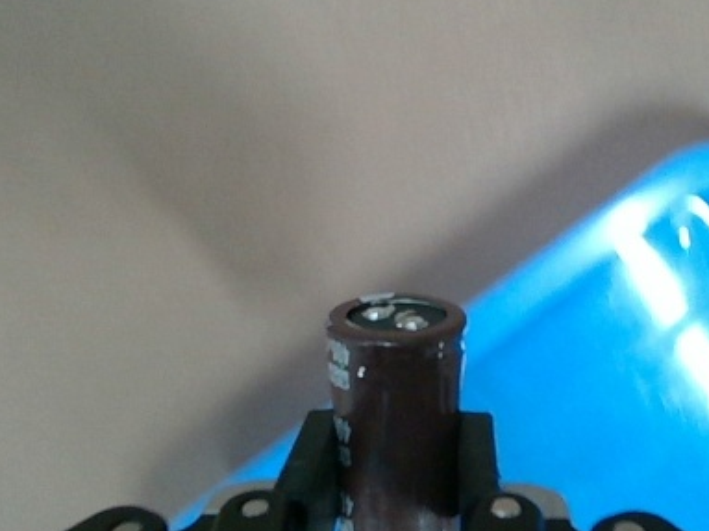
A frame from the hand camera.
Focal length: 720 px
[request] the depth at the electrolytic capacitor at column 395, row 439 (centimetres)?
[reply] It's about 14.4 centimetres away.
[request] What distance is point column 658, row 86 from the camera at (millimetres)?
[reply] The depth is 231 millimetres.
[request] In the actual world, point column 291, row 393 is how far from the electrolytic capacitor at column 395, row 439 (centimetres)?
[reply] About 13.2 centimetres, straight-line.
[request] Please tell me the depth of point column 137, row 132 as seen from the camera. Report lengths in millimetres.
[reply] Close to 244 millimetres.
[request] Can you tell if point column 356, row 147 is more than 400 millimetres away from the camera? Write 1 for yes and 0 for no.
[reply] 0
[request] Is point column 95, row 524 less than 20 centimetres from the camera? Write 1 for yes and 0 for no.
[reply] 1
